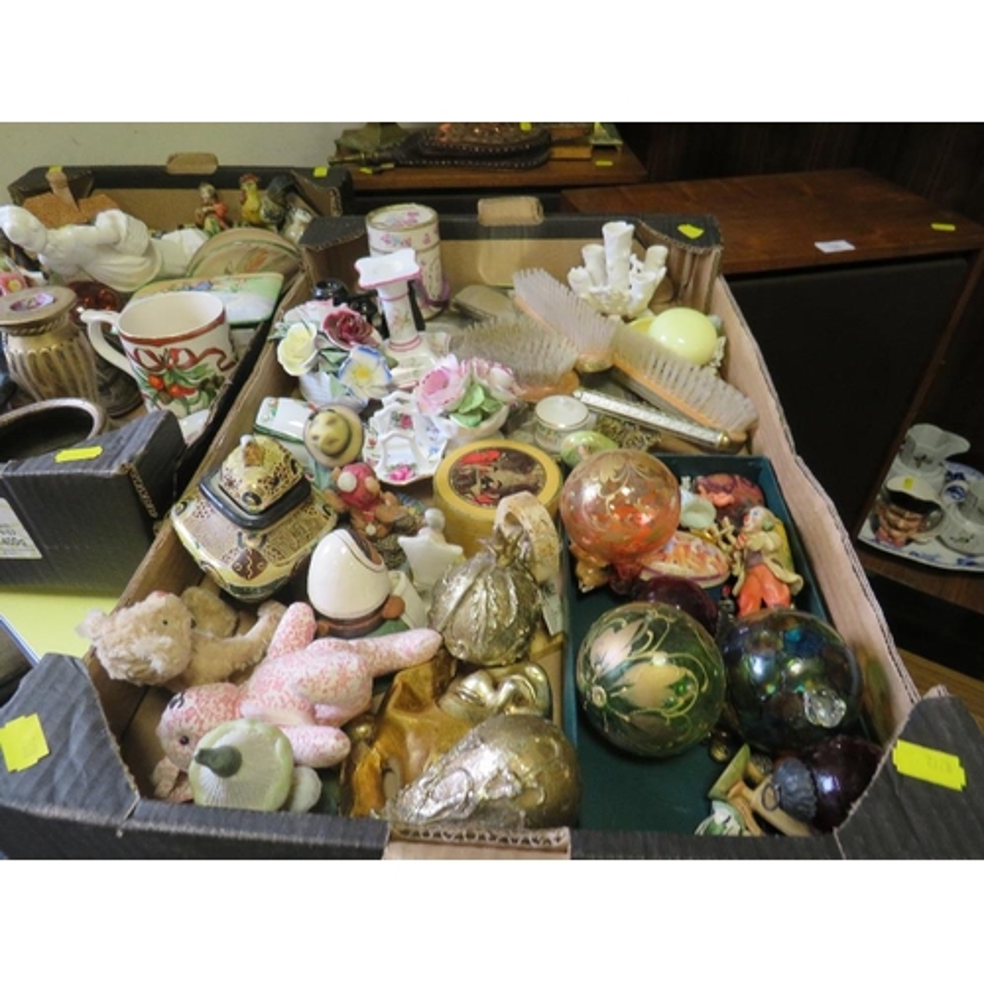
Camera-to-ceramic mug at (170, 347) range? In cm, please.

Looking through the camera, the ceramic mug at (170, 347) is about 78.1 cm away.

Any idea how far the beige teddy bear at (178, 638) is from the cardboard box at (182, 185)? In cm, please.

A string stretched from the beige teddy bear at (178, 638) to the cardboard box at (182, 185) would measure 67.4 cm.

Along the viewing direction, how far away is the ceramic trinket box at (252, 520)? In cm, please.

The ceramic trinket box at (252, 520) is at a depth of 64.0 cm.

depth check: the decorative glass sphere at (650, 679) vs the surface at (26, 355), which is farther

Comparing the decorative glass sphere at (650, 679) with the surface at (26, 355), the object at greater depth is the surface at (26, 355).

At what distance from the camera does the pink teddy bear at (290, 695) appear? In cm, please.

Relative to the camera, the pink teddy bear at (290, 695) sits at a depth of 58.7 cm.

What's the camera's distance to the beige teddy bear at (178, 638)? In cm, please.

In this image, the depth of the beige teddy bear at (178, 638) is roughly 58.6 cm.

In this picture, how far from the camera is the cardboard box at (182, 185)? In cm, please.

The camera depth at the cardboard box at (182, 185) is 108.7 cm.

